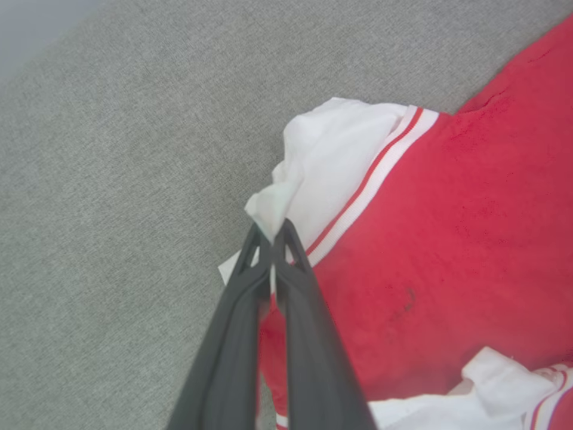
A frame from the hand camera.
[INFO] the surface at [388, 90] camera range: 19 cm
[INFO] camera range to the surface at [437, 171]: 19 cm
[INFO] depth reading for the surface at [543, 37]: 20 cm
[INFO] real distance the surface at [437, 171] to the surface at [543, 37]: 13 cm
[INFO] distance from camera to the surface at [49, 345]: 18 cm
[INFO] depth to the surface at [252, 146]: 19 cm
